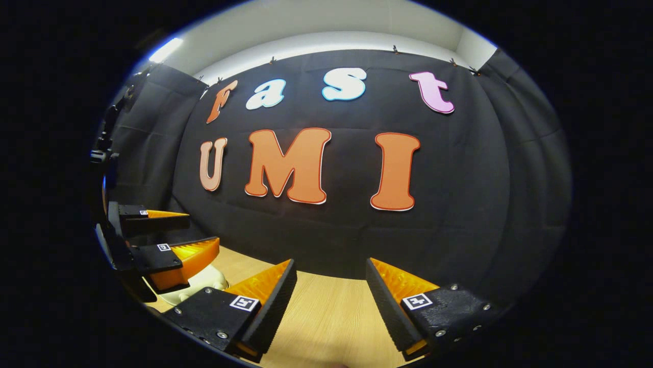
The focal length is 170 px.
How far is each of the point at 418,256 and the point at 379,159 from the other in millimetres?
456

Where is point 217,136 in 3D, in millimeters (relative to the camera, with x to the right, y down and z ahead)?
(-621, -334, 722)

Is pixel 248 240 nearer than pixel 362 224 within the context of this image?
No

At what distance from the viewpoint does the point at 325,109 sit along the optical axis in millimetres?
583

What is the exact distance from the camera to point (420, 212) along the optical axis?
1.740ft

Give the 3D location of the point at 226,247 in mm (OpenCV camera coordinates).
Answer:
(-576, 366, 743)

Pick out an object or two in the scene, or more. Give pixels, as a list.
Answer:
- cream suitcase (204, 279)

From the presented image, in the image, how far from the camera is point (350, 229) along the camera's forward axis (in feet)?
1.91

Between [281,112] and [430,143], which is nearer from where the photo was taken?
[430,143]

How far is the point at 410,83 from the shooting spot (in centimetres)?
49.9

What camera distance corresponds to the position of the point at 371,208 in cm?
56.1

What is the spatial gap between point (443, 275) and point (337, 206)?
604 mm

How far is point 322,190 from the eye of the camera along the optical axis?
58.7 cm

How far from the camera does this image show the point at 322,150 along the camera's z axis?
1.903 ft

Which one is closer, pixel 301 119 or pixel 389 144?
pixel 389 144

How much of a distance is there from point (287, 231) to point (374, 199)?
36.9cm

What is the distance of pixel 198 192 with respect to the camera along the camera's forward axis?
0.76m

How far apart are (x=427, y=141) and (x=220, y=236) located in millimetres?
1115
